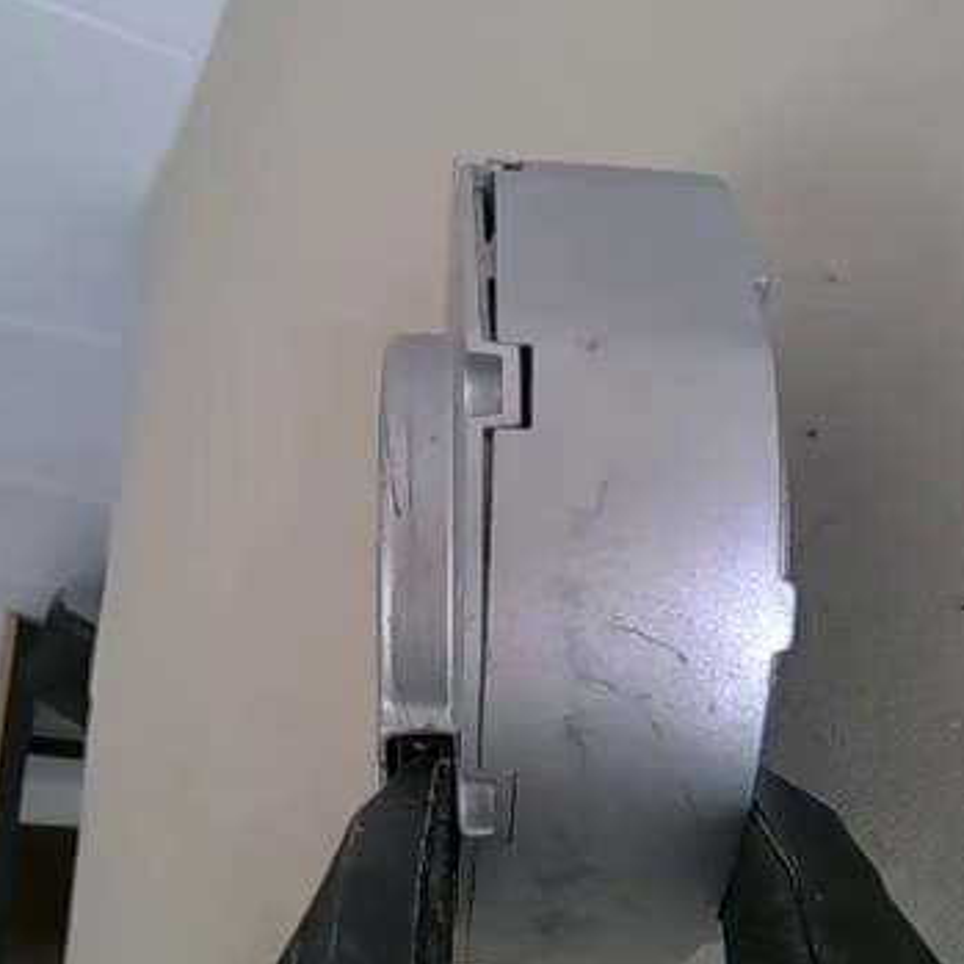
> Whats the length of the lid at <418, 528>
A) 0.071 meters
B) 0.252 meters
C) 0.134 meters
D) 0.477 meters
A)
> Verify: width of the lid at <418, 528> > 0.01 meters?
A) Yes
B) No
A)
